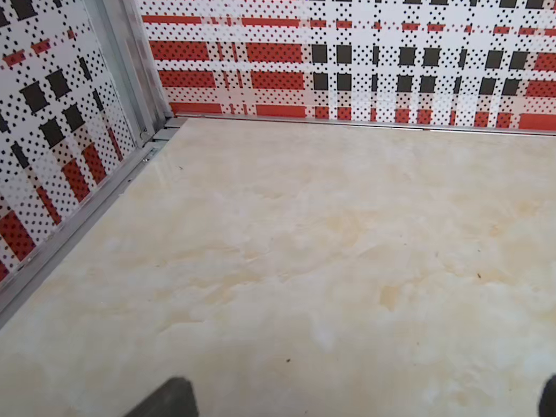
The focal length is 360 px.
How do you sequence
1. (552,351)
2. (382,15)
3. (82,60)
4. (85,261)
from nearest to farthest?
1. (552,351)
2. (85,261)
3. (382,15)
4. (82,60)

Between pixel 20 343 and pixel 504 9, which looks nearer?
pixel 20 343

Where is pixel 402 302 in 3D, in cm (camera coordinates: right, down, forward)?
(8.8, 6.2, 24.4)

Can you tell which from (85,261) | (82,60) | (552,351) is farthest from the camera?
(82,60)

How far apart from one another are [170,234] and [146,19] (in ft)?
0.91

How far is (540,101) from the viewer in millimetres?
411

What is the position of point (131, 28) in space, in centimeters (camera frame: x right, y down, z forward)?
(-16.0, -19.4, 46.2)

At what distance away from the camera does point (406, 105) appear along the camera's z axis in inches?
18.18

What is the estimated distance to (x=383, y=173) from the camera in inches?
14.07

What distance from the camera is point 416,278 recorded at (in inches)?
10.07

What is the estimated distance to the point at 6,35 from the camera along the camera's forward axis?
1.203 feet

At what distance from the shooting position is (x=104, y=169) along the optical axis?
491 mm

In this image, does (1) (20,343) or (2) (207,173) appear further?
(2) (207,173)

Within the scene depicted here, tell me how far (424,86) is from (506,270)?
0.28 metres

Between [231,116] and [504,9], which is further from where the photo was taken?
[231,116]

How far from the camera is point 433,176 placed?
1.127ft

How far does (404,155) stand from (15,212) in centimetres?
36.8

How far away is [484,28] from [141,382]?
0.46 m

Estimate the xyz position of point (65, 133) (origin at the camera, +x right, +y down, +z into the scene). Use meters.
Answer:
(-0.208, -0.073, 0.432)

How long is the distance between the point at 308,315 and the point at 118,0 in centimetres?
38.8

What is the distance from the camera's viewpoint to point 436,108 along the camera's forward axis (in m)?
0.45

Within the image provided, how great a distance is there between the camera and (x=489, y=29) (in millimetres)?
379

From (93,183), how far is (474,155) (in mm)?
433
